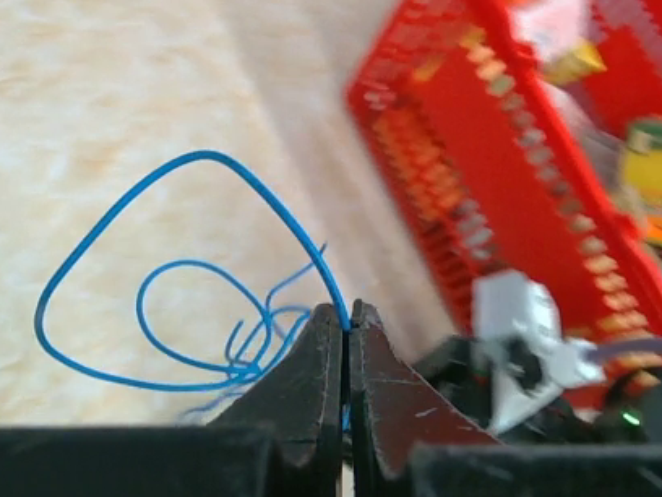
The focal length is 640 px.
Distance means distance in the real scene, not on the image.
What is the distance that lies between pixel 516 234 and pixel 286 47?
12.90 inches

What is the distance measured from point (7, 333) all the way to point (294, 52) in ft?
1.344

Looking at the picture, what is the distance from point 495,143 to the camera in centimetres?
52.4

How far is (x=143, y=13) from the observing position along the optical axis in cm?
61.3

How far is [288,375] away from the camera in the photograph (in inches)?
3.89

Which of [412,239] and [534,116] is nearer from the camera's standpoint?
[534,116]

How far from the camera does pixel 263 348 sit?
21.28 inches

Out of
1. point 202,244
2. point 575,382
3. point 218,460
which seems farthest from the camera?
point 202,244

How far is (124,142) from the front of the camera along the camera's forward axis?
55.1cm

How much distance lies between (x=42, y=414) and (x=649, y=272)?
43.2cm

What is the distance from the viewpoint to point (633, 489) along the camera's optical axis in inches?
1.25

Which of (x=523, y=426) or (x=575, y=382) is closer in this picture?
(x=575, y=382)

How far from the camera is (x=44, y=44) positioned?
54.9 cm

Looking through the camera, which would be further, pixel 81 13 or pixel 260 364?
pixel 81 13

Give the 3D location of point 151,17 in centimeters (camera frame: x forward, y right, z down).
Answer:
(61.6, -17.5, -22.6)

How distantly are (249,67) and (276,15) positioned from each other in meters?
0.091

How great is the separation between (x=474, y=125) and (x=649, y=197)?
0.782 feet

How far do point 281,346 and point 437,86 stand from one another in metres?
0.266

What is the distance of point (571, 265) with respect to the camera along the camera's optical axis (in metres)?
0.500

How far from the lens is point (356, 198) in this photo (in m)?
0.654

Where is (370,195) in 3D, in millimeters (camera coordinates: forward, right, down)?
(664, 42, -55)

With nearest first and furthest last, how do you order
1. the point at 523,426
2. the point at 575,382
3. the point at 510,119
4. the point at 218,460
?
the point at 218,460 < the point at 575,382 < the point at 523,426 < the point at 510,119

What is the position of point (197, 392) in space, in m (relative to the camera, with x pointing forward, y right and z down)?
(0.500, -0.105, 0.112)
